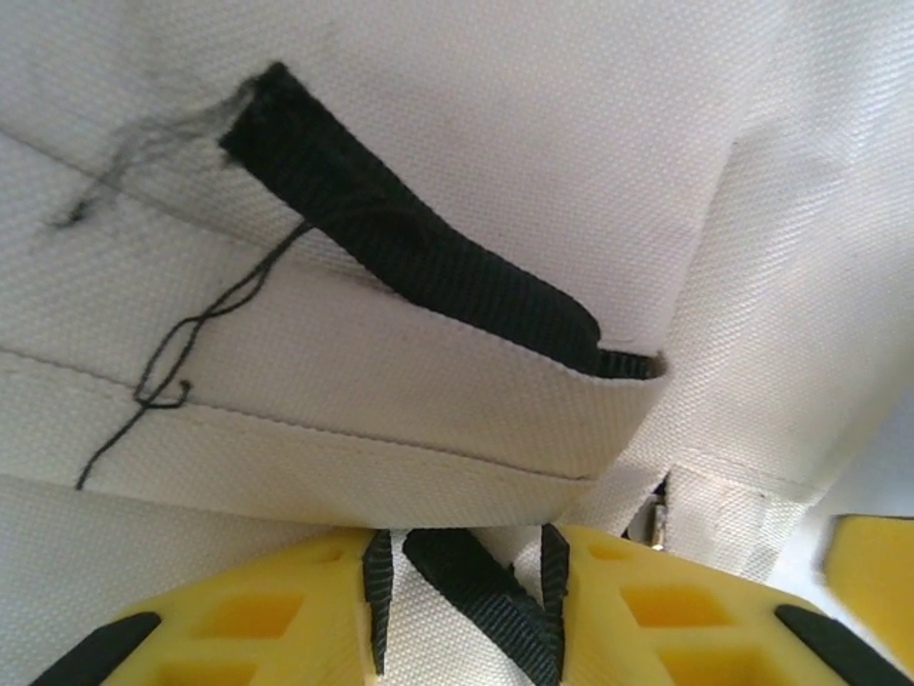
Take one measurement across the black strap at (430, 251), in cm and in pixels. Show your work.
True span ~ 5.0 cm
Edges: (249, 106), (580, 371)
Apparent span = sqrt((580 - 249)**2 + (371 - 106)**2) = 424 px
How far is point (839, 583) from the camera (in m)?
0.099
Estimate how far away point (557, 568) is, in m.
0.082
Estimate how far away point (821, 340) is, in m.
0.107
